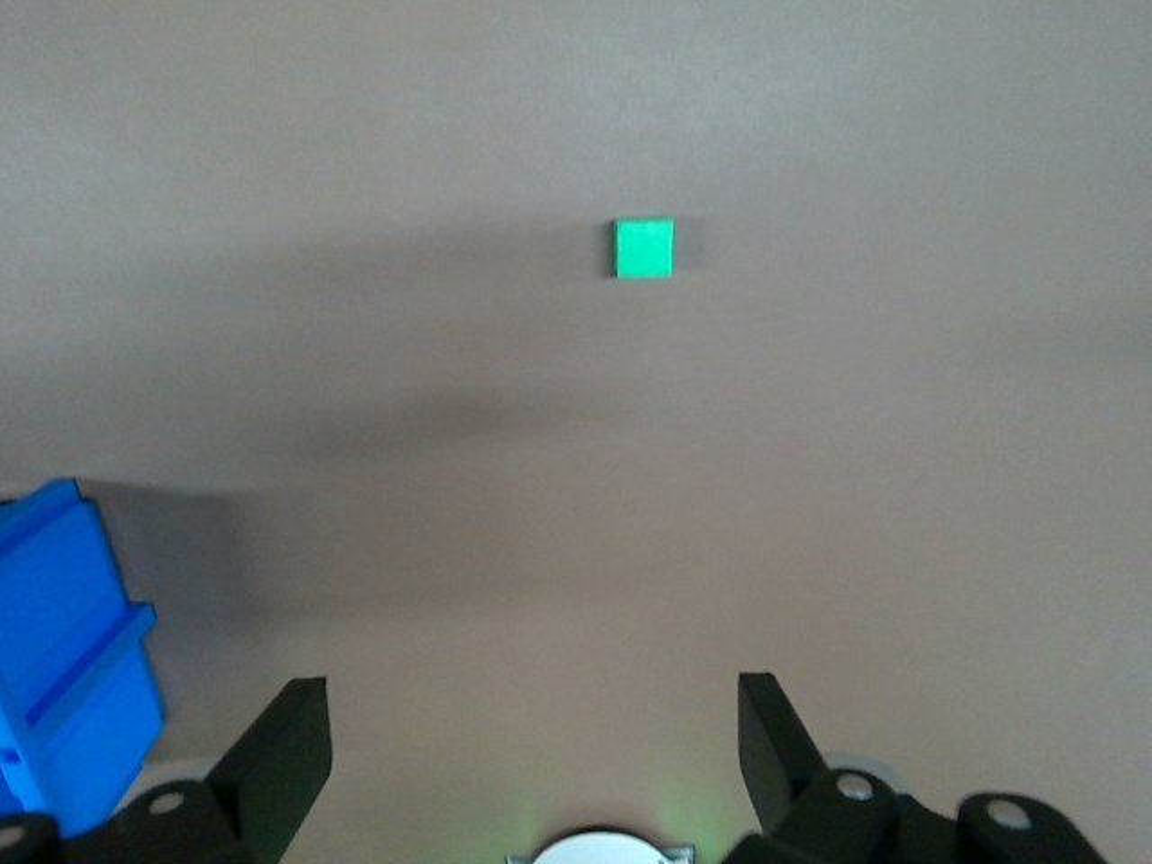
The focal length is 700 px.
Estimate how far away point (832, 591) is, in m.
0.573
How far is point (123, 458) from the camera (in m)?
0.530
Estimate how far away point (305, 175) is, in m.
0.453
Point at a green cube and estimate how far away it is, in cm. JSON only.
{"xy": [645, 242], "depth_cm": 44.5}
